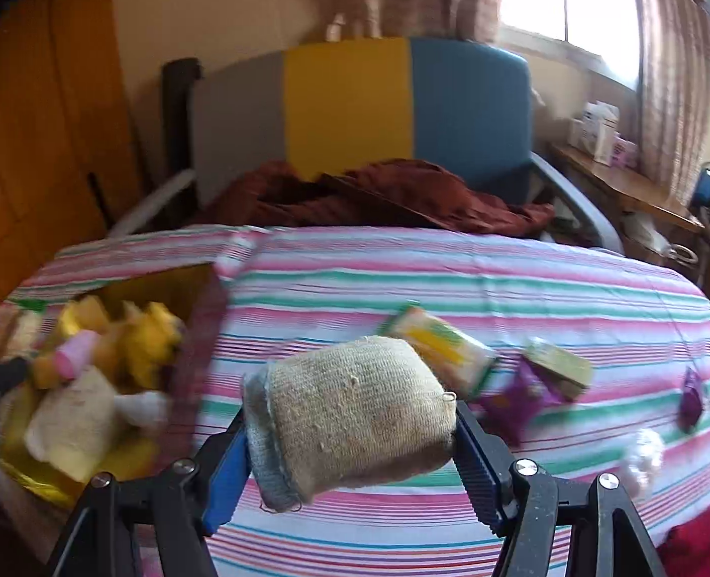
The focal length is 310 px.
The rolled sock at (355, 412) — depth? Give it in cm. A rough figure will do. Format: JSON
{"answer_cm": 9}
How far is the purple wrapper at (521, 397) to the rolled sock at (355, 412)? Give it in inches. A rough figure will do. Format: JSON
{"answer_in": 7}
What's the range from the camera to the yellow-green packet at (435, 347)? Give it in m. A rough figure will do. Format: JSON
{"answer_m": 0.26}
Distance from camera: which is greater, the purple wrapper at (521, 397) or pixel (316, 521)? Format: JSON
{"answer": "purple wrapper at (521, 397)"}
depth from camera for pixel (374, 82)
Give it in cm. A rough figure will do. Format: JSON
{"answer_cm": 76}
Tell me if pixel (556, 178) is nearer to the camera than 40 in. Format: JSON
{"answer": true}
